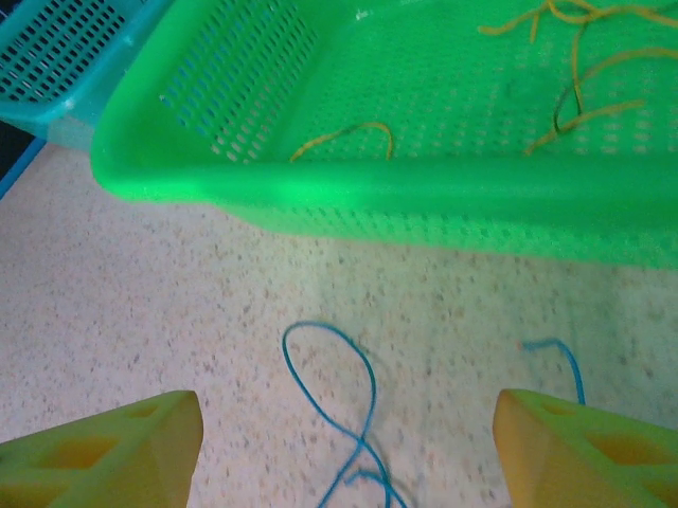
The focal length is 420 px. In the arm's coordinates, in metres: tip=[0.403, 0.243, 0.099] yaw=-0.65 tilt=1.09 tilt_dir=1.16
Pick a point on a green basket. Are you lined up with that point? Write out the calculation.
Green basket: at (236, 82)
Going straight down, the gripper lands at: (439, 460)
Offset right in the image ≈ -0.086 m
Offset up in the image ≈ 0.214 m
Image right, in the arm's axes = (cos(yaw), sin(yaw)) = (cos(-0.65), sin(-0.65)) = (0.796, -0.605)
Image up, in the arm's axes = (-sin(yaw), cos(yaw)) = (0.605, 0.796)
Move = offset right × image right + offset up × image up = -0.086 × (0.796, -0.605) + 0.214 × (0.605, 0.796) = (0.061, 0.222) m
Goal = tip + move = (0.403, 0.243) + (0.061, 0.222) = (0.464, 0.465) m
Length of the move = √(0.061² + 0.222²) = 0.230 m
Lined up (within 0.02 m)? 0.230 ≥ 0.02, so no
